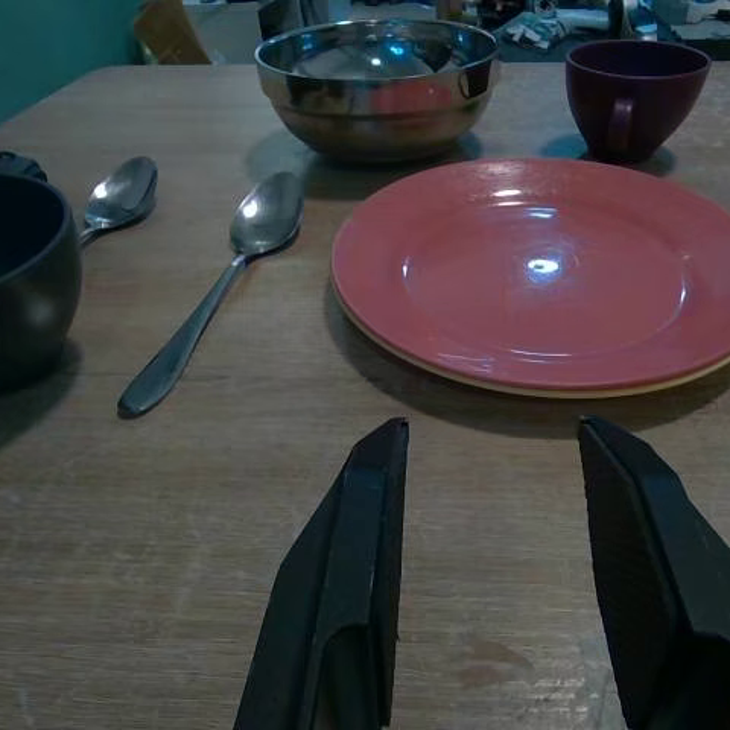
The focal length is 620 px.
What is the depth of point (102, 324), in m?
0.295
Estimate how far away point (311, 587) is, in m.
0.069
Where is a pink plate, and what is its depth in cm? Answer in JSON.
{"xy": [542, 277], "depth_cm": 30.3}
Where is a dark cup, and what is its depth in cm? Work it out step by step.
Pixel: (633, 90)
Edge pixels: (569, 101), (695, 101)
Size in the image = 695 - 569 = 126 px
Real size: about 7.9 cm
Depth = focal length * real size / size in the image = 620 * 7.9 / 126 = 38.9 cm
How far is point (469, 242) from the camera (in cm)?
33.0
